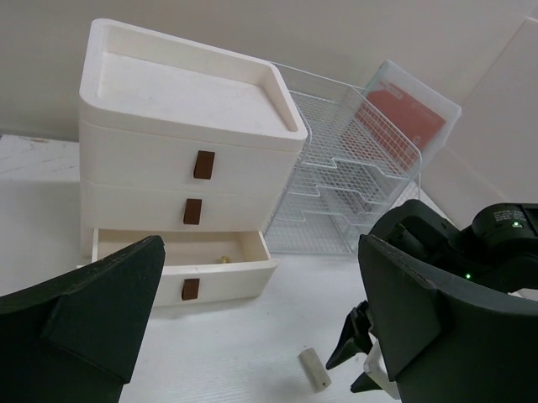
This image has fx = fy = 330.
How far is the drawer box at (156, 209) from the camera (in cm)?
44.8
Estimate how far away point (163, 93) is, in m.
0.413
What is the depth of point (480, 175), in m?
0.901
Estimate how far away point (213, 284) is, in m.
0.459
